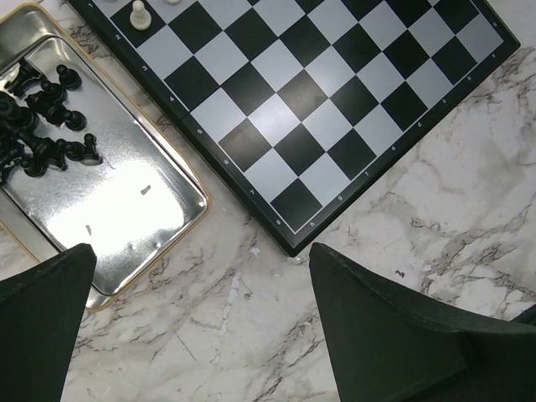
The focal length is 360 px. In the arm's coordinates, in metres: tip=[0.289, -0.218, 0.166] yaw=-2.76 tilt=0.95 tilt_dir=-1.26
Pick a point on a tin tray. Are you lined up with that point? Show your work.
Tin tray: pixel (122, 205)
Where the gripper would land, going straight down: (190, 241)
Gap right in the image ≈ -0.055 m
Gap up in the image ≈ 0.030 m
Image right, in the arm's axes = (cos(yaw), sin(yaw)) = (cos(-2.76), sin(-2.76)) = (-0.928, -0.372)
Image up, in the arm's axes = (-sin(yaw), cos(yaw)) = (0.372, -0.928)
Move = gap right × image right + gap up × image up = -0.055 × (-0.928, -0.372) + 0.030 × (0.372, -0.928) = (0.062, -0.007) m
Target = tip + move = (0.289, -0.218) + (0.062, -0.007) = (0.351, -0.225) m
Length of the move = √(0.062² + (-0.007)²) = 0.062 m
Lined up (within 0.02 m)? 0.062 ≥ 0.02, so no
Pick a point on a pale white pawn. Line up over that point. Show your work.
Pale white pawn: pixel (140, 17)
Where the gripper would land, going straight down: (190, 241)
Gap right in the image ≈ -0.040 m
Gap up in the image ≈ 0.172 m
Image right, in the arm's axes = (cos(yaw), sin(yaw)) = (cos(-2.76), sin(-2.76)) = (-0.928, -0.372)
Image up, in the arm's axes = (-sin(yaw), cos(yaw)) = (0.372, -0.928)
Move = gap right × image right + gap up × image up = -0.040 × (-0.928, -0.372) + 0.172 × (0.372, -0.928) = (0.101, -0.145) m
Target = tip + move = (0.289, -0.218) + (0.101, -0.145) = (0.390, -0.363) m
Length of the move = √(0.101² + (-0.145)²) = 0.177 m
Already lined up (within 0.02 m)? 0.177 ≥ 0.02, so no
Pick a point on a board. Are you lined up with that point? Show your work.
Board: pixel (302, 87)
Where the gripper would land, going straight down: (190, 241)
Gap right in the image ≈ 0.091 m
Gap up in the image ≈ 0.124 m
Image right, in the arm's axes = (cos(yaw), sin(yaw)) = (cos(-2.76), sin(-2.76)) = (-0.928, -0.372)
Image up, in the arm's axes = (-sin(yaw), cos(yaw)) = (0.372, -0.928)
Move = gap right × image right + gap up × image up = 0.091 × (-0.928, -0.372) + 0.124 × (0.372, -0.928) = (-0.038, -0.149) m
Target = tip + move = (0.289, -0.218) + (-0.038, -0.149) = (0.251, -0.367) m
Length of the move = √((-0.038)² + (-0.149)²) = 0.154 m
Lined up (within 0.02 m)? 0.154 ≥ 0.02, so no
